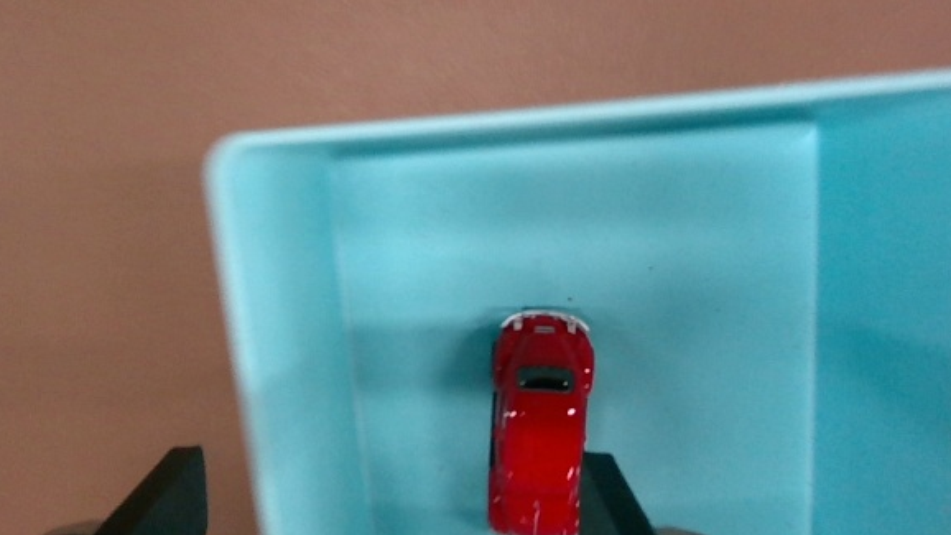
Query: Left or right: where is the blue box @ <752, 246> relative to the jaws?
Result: right
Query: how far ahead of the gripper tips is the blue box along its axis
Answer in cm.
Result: 12.6
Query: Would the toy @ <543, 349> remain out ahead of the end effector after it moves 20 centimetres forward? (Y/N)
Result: N
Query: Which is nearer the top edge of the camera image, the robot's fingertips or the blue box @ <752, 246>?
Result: the blue box @ <752, 246>
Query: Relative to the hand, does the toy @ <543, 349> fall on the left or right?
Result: right
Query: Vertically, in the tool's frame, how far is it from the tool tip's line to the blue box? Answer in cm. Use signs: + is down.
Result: -4.1
